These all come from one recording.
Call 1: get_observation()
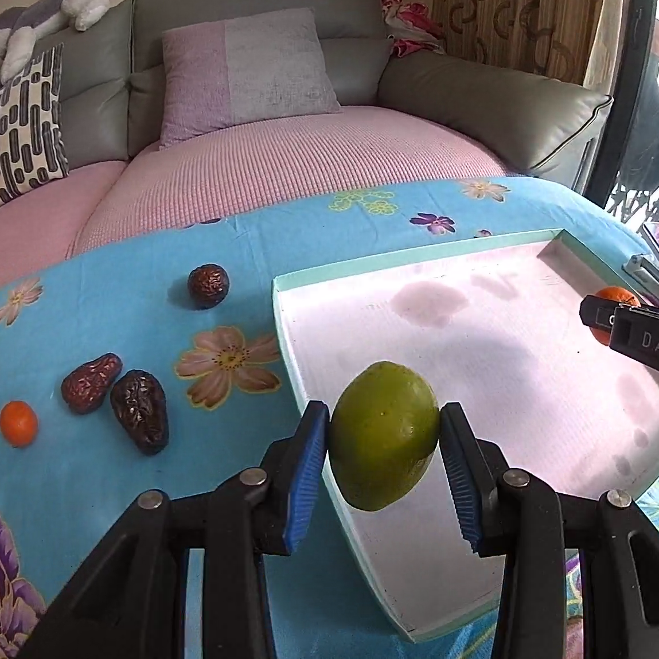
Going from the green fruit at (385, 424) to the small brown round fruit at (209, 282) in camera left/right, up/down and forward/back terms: 13 cm to the left, 6 cm up and 14 cm forward.
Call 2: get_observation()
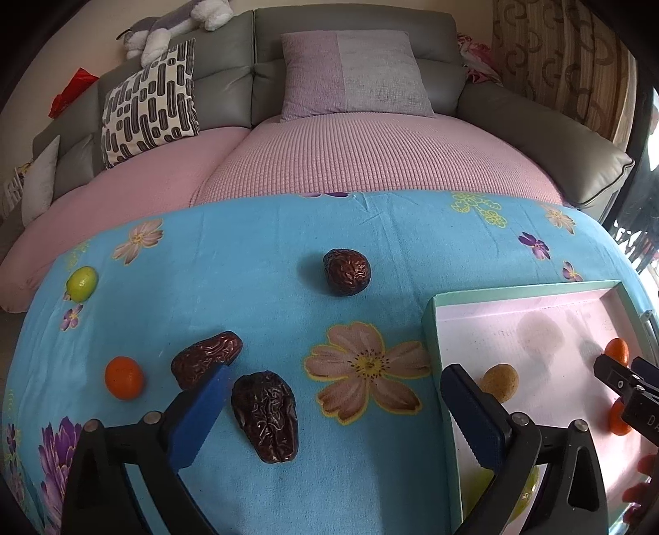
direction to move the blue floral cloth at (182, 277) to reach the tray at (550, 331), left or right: right
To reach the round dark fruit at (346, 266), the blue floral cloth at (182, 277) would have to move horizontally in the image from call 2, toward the right.
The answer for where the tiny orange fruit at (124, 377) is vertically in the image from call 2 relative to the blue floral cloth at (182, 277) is down.
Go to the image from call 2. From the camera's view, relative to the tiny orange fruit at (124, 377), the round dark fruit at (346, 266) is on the right.
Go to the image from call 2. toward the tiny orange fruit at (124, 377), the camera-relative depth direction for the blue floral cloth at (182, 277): closer
